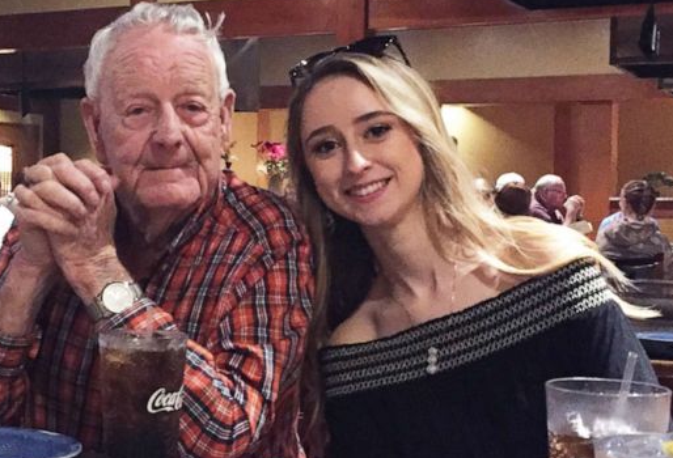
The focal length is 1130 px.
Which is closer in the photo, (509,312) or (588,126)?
(509,312)

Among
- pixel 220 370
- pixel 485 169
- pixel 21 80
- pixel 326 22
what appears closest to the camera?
pixel 220 370

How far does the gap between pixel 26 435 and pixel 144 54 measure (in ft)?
2.22

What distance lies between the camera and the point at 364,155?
6.40ft

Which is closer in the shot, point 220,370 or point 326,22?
point 220,370

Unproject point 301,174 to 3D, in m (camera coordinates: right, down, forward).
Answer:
(-0.06, -0.10, 2.06)

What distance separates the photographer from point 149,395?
52.1 inches

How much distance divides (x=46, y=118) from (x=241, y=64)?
20.3 ft

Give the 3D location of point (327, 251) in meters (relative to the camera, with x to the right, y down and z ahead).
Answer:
(-0.02, 0.04, 2.05)

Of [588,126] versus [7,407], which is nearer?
[7,407]

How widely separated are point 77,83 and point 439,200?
7199 millimetres

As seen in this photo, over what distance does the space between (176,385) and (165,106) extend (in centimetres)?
66

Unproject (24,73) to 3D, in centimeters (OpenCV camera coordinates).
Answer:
(-247, -123, 884)

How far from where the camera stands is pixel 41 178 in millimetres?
1672

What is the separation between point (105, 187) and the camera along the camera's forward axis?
1.66m

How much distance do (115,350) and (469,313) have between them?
799mm

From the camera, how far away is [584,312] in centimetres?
191

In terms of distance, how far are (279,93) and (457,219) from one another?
31.2 feet

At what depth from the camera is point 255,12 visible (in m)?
5.75

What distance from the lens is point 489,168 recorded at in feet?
41.8

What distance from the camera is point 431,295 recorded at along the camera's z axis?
204 centimetres

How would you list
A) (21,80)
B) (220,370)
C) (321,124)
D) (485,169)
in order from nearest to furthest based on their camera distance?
(220,370), (321,124), (21,80), (485,169)

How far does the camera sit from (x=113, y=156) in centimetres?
194
